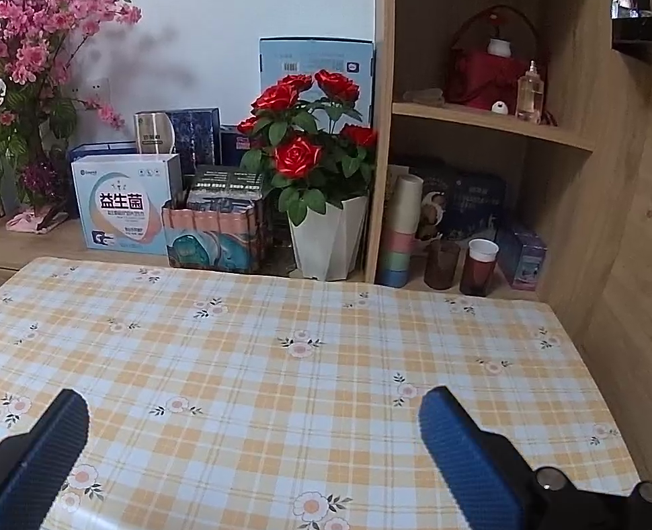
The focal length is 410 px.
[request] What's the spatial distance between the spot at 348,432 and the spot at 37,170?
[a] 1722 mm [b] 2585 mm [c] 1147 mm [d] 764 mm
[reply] c
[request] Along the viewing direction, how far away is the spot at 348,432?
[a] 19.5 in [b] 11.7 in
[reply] a
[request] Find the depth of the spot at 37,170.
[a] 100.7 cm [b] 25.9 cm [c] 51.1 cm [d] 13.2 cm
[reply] a
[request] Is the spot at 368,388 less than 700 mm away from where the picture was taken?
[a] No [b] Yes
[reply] b
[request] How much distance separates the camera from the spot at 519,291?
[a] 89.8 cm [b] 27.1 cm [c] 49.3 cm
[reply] a
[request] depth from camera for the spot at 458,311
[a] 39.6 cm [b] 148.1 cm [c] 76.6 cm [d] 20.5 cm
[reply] c
